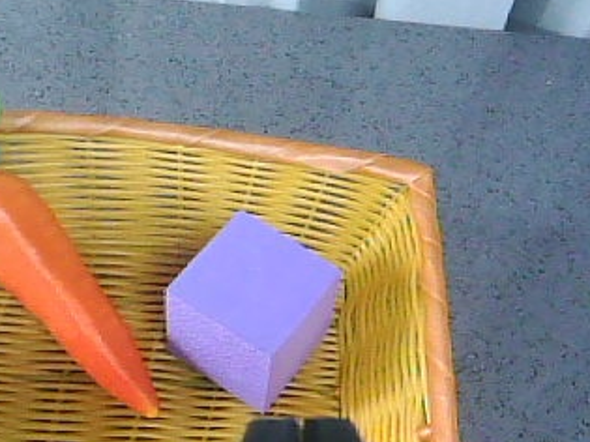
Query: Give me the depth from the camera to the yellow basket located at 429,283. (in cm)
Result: 44.3 centimetres
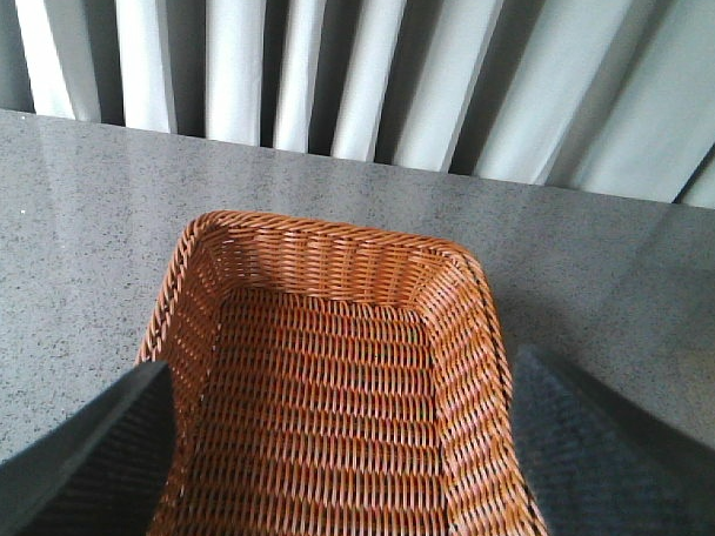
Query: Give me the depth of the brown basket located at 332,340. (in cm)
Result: 46.2 centimetres
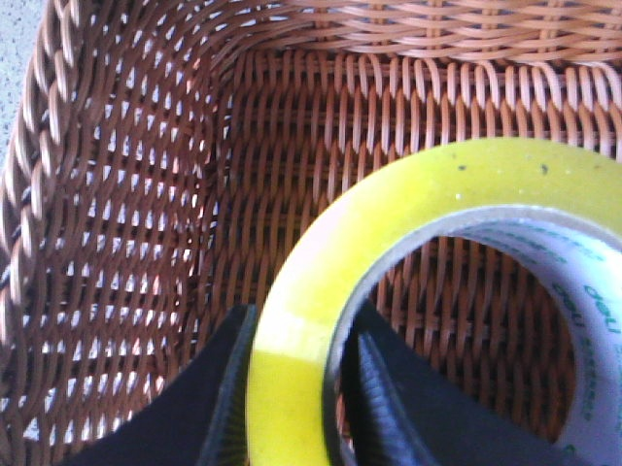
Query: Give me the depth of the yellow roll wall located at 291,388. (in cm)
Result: 8.7 centimetres
